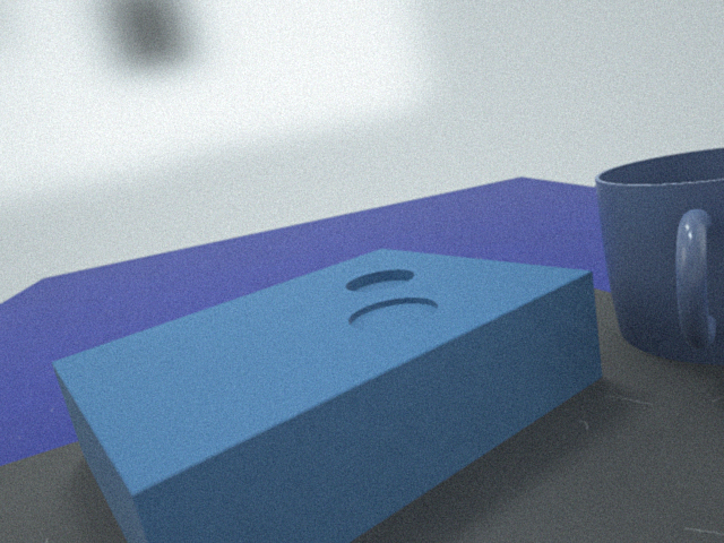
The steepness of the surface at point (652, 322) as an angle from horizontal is 84 degrees.
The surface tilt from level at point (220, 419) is 0 degrees.
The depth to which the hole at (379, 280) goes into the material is 0.6 centimeters.
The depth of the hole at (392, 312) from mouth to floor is 0.3 centimeters.
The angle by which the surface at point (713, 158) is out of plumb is 0 degrees.
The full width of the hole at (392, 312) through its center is 3.9 centimeters.
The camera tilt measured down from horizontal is 14 degrees.
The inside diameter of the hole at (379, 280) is 3.7 centimeters.
